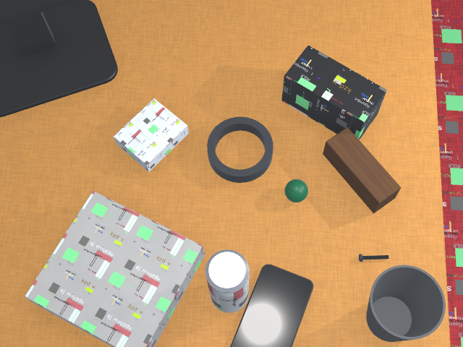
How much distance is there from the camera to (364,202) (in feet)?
3.162

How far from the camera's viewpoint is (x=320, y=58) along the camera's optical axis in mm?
975

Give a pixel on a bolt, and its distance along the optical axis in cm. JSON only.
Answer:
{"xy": [372, 257], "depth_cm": 92.7}

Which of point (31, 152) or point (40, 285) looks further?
point (31, 152)

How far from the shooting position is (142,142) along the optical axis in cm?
98.1

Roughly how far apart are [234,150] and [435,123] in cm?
31.3

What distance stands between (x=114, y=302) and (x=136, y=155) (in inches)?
8.82

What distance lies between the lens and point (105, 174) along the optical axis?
993 millimetres

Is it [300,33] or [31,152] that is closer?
[31,152]

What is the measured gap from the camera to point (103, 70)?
105.3cm

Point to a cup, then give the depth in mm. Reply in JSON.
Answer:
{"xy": [405, 304], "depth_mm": 903}

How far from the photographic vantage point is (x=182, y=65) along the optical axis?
106.5cm

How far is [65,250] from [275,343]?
0.312 meters

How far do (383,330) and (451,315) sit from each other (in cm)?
111.0

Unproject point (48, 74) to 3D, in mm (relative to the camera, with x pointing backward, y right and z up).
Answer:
(-1052, -292, 158)

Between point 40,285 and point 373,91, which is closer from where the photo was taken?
point 40,285

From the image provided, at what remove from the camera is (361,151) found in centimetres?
94.9

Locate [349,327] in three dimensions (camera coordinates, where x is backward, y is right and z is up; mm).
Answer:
(-896, 161, -210)

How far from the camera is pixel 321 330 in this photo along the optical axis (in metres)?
0.896
